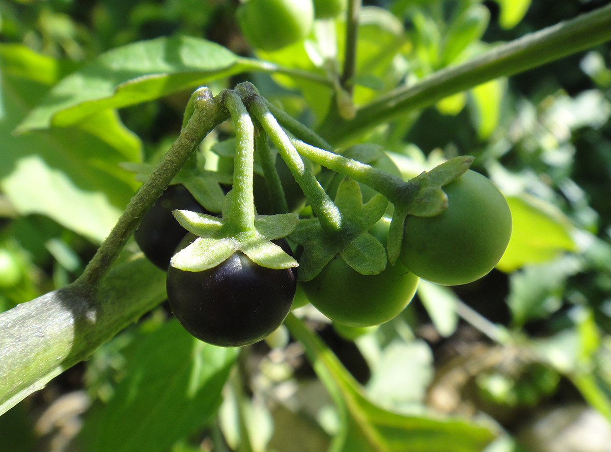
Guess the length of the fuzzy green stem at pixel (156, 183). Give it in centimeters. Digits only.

1.4

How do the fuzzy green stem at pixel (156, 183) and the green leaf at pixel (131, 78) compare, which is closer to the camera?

fuzzy green stem

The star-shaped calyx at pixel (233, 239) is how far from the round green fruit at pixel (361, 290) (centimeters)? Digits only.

0.9

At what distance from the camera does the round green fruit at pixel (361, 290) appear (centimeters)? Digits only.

4.5

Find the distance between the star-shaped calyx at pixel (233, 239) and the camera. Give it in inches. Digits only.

1.7

